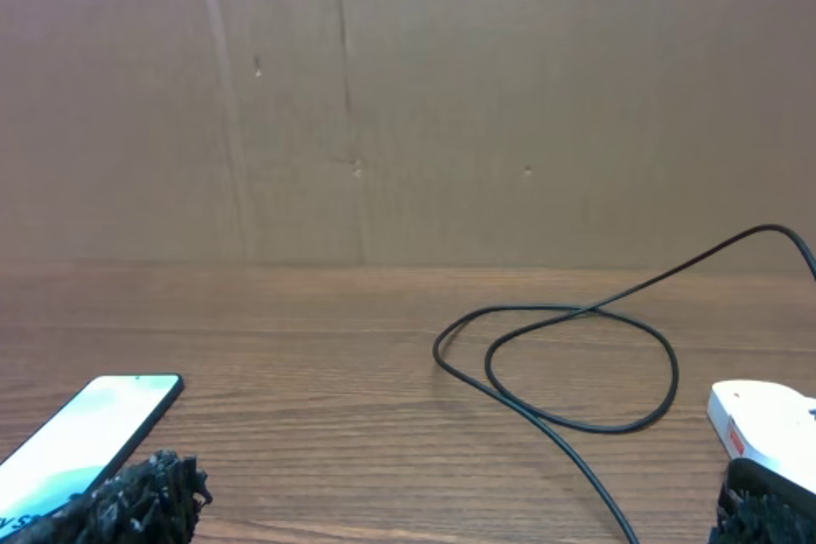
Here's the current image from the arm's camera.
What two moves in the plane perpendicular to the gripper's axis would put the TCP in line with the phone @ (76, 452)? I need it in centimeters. 25.8 cm to the left / 17.5 cm down
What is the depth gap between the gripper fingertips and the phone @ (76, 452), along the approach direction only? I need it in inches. 7.9 in
